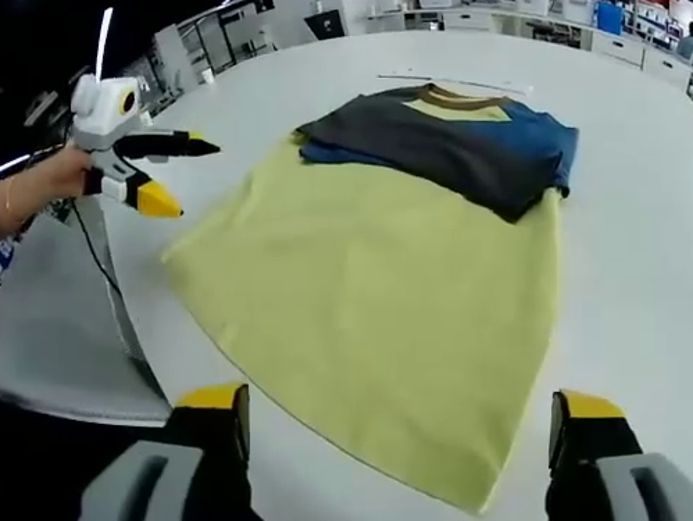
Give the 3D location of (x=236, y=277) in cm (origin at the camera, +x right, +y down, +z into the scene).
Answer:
(-9.6, 1.4, 24.2)

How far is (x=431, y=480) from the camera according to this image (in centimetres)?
11.2

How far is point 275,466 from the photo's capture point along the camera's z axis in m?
0.139

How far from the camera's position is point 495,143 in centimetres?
25.4

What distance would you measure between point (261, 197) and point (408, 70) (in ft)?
1.374

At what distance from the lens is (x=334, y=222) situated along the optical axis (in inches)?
9.73

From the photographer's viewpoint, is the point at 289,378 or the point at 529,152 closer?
the point at 289,378

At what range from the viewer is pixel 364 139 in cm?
31.5

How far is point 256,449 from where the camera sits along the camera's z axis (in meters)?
0.148

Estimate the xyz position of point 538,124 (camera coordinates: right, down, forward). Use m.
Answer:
(0.220, -0.164, 0.265)

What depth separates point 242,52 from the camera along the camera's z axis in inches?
184.76

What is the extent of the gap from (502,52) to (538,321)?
2.307 feet

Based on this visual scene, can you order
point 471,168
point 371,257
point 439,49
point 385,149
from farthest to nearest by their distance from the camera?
point 439,49, point 385,149, point 471,168, point 371,257

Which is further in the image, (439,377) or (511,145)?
(511,145)

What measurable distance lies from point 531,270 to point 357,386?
133mm

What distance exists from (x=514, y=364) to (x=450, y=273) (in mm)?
74

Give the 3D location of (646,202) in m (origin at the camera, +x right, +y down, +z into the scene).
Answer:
(0.276, -0.055, 0.161)

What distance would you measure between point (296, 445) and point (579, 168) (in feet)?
1.088

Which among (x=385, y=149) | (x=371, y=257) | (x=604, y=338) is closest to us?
(x=604, y=338)

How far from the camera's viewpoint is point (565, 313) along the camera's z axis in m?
0.141

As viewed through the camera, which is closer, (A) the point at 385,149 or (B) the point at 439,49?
(A) the point at 385,149

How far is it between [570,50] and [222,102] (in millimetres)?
1047

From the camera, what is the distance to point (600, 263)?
15.0 centimetres
